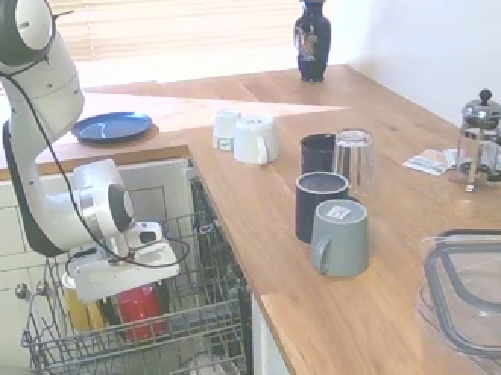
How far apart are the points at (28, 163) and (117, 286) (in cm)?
33.1
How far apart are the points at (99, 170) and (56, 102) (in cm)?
22.7
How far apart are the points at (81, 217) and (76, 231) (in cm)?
2.5
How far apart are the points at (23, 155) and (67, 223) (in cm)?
14.3
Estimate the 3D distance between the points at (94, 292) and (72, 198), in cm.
22.4
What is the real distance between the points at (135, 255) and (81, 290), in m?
0.12
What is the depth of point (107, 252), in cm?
108.8
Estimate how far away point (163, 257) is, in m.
1.13
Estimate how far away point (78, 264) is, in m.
1.11
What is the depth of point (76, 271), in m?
1.11
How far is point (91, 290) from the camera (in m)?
1.12
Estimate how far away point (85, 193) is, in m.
0.99
